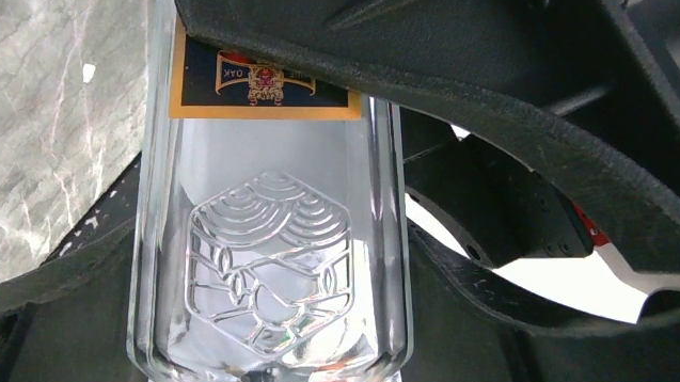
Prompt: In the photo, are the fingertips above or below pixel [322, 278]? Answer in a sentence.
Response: In the photo, the fingertips are above pixel [322, 278].

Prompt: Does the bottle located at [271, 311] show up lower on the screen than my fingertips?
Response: Yes.

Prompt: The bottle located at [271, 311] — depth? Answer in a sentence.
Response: I'd estimate 9.4 cm.

